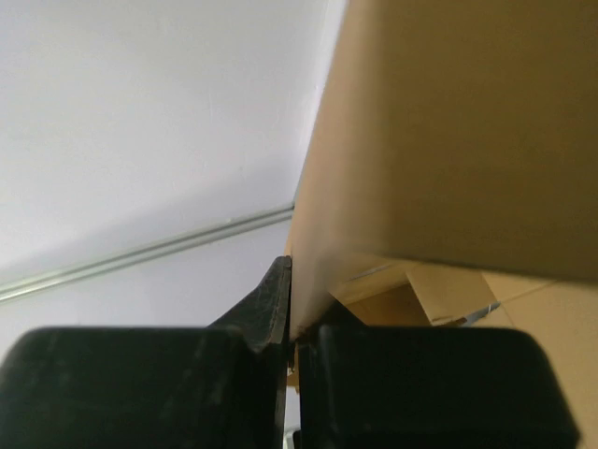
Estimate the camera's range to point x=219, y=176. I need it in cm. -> 64.8 centimeters
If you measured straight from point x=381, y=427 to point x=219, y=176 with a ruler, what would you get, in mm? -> 645 millimeters
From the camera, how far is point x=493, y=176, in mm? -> 54 millimeters
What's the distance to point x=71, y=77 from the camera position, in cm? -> 37.6 centimeters
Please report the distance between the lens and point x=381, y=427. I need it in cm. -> 2.9 centimeters
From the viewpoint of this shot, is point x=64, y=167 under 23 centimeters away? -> Nope
